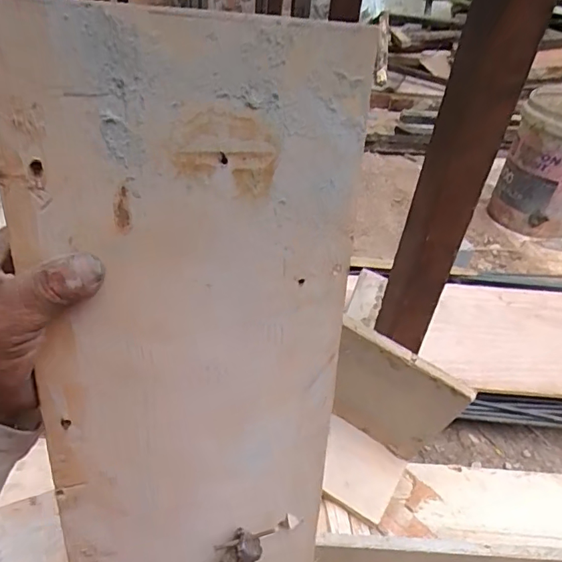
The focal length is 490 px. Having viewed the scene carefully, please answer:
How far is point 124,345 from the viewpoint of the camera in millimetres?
295

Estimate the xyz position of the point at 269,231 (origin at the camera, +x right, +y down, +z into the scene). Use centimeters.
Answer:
(-0.8, -2.8, 29.8)

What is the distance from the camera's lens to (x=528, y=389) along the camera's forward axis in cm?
93.4

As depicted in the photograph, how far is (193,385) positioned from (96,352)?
2.67 inches

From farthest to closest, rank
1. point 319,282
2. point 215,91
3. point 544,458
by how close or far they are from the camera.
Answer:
point 544,458, point 319,282, point 215,91

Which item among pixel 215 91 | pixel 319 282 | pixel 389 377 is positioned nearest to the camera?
pixel 215 91

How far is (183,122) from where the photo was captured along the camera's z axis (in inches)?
10.43

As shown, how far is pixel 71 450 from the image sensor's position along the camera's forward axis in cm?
30.2

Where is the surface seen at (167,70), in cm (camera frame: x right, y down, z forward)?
(-5.7, -10.4, 25.4)

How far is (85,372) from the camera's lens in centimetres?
29.1

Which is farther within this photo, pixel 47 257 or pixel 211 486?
pixel 211 486

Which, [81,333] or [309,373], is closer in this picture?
[81,333]

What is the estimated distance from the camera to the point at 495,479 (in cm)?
82.8

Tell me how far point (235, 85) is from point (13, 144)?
11.6 centimetres

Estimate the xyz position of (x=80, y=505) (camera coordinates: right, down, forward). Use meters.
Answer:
(-0.137, 0.154, 0.315)

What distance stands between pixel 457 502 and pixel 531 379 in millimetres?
291

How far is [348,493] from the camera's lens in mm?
727

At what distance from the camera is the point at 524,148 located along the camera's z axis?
5.081 ft

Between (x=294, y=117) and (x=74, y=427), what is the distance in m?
0.23

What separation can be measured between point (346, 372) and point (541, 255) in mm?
1084

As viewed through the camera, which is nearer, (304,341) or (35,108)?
(35,108)

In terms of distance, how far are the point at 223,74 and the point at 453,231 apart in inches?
17.15

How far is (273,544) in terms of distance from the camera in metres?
0.40
